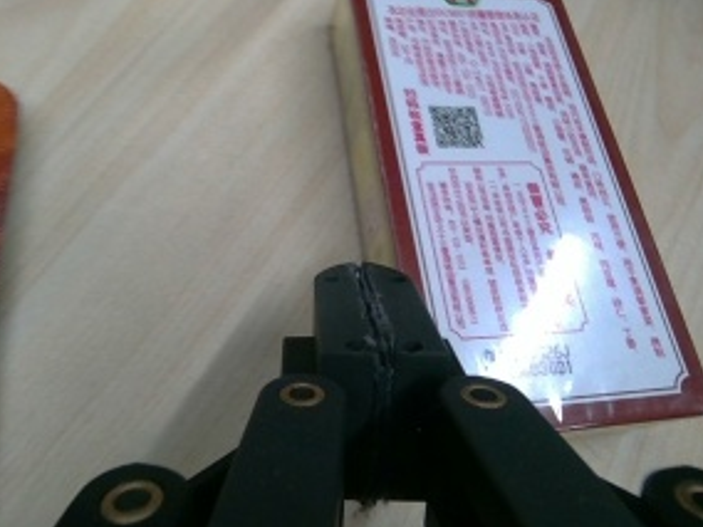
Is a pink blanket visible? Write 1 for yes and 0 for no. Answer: 0
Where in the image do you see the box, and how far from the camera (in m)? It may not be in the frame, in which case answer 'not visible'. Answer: [516, 189], 0.12 m
